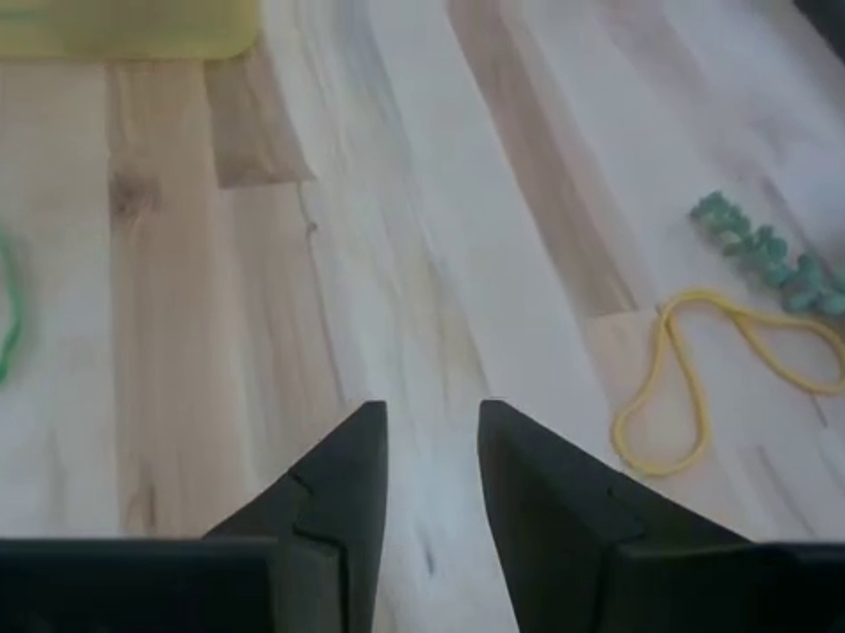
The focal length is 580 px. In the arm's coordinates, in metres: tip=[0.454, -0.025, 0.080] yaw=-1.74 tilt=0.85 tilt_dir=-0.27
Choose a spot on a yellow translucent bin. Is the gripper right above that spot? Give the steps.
Yellow translucent bin: pixel (134, 29)
Spot straight below the gripper: (378, 510)
Error right in the image: about -0.115 m
Error up in the image: about 0.206 m
Image right, in the arm's axes = (cos(yaw), sin(yaw)) = (cos(-1.74), sin(-1.74)) = (-0.168, -0.986)
Image up, in the arm's axes = (-sin(yaw), cos(yaw)) = (0.986, -0.168)
Move = error right * image right + error up * image up = -0.115 * (-0.168, -0.986) + 0.206 * (0.986, -0.168) = (0.222, 0.079) m
Goal = tip + move = (0.454, -0.025) + (0.222, 0.079) = (0.676, 0.054) m
Distance to move = sqrt(0.222^2 + 0.079^2) = 0.236 m
Lined up (within 0.02 m)? 0.236 >= 0.02, so no
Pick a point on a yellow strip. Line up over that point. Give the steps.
Yellow strip: pixel (667, 335)
Spot straight below the gripper: (378, 510)
Error right in the image: about 0.118 m
Error up in the image: about 0.071 m
Image right, in the arm's axes = (cos(yaw), sin(yaw)) = (cos(-1.74), sin(-1.74)) = (-0.168, -0.986)
Image up, in the arm's axes = (-sin(yaw), cos(yaw)) = (0.986, -0.168)
Move = error right * image right + error up * image up = 0.118 * (-0.168, -0.986) + 0.071 * (0.986, -0.168) = (0.050, -0.128) m
Goal = tip + move = (0.454, -0.025) + (0.050, -0.128) = (0.504, -0.153) m
Distance to move = sqrt(0.050^2 + (-0.128)^2) = 0.137 m
Lined up before moving (within 0.02 m)? 0.137 >= 0.02, so no
